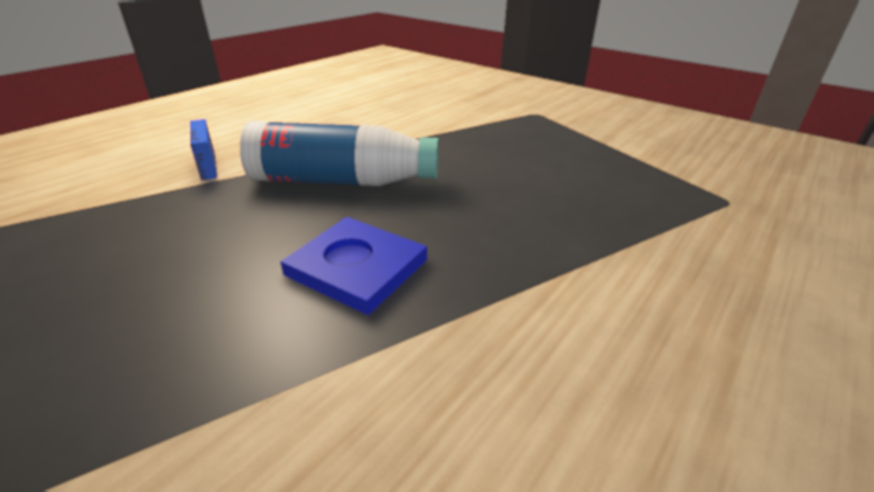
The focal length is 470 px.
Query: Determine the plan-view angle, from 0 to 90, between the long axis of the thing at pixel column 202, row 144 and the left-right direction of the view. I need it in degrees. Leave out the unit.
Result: 67
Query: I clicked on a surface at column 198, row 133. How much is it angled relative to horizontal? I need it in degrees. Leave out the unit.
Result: 2
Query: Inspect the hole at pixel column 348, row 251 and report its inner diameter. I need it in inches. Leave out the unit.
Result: 1.1
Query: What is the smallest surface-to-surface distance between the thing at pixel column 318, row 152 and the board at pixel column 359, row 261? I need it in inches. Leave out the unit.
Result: 1.8
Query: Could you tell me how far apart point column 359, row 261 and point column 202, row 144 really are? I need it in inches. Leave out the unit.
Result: 6.8
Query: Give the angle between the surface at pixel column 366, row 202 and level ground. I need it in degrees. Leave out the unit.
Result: 0
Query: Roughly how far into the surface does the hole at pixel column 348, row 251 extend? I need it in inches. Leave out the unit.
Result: 0.2
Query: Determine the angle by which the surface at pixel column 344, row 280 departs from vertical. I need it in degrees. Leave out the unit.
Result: 89
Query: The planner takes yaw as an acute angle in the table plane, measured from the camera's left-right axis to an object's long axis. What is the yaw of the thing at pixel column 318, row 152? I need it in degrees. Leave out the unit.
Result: 4
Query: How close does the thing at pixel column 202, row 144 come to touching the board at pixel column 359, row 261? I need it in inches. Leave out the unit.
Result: 5.2
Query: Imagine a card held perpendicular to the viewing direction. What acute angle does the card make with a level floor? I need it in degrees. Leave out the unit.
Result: 55
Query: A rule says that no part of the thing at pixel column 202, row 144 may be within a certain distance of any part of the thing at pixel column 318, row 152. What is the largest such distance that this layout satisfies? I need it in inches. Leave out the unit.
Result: 1.2
